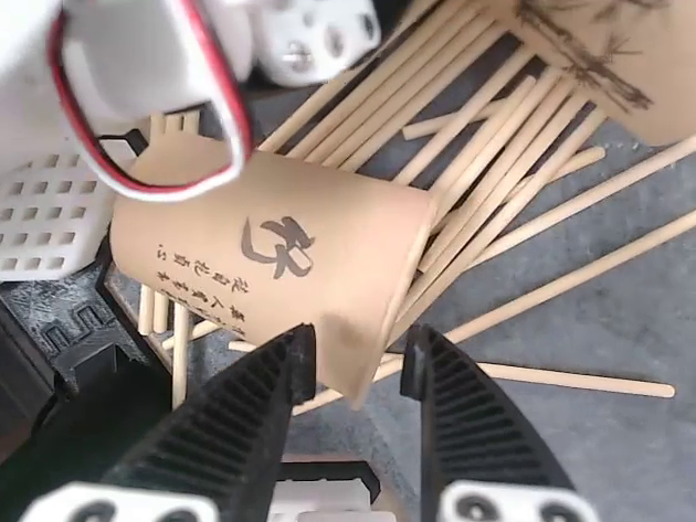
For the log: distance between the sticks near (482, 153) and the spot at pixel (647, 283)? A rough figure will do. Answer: 9 cm
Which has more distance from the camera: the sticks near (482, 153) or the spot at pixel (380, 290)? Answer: The sticks near (482, 153)
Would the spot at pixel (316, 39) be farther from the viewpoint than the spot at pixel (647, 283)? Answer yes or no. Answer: No
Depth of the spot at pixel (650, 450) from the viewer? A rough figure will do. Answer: 22 cm
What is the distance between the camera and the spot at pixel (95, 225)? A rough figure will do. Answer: 19 cm
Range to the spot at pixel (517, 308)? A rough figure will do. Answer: 21 cm
